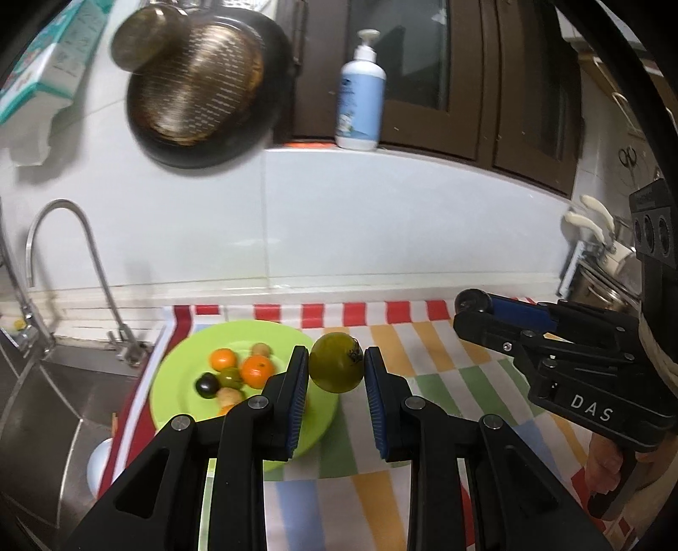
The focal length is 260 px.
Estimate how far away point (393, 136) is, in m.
0.356
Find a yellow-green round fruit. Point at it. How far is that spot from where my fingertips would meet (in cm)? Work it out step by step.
Where the fingertips would meet: pixel (335, 355), depth ~ 13.1 cm
Yellow-green round fruit: pixel (335, 360), depth ~ 11.8 cm
Forward = object depth - fingertip depth = 11.8 - 13.1 = -1.3 cm
Right of the fingertips ~ 0.0 cm
Down from the fingertips ~ -0.1 cm
Total distance = sqrt(forward**2 + right**2 + down**2) = sqrt((-1.3)**2 + 0.0**2 + (-0.1)**2) = 1.3 cm
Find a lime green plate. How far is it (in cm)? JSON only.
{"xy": [173, 391], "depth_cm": 23.8}
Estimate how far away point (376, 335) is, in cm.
37.2
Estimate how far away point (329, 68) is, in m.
0.281
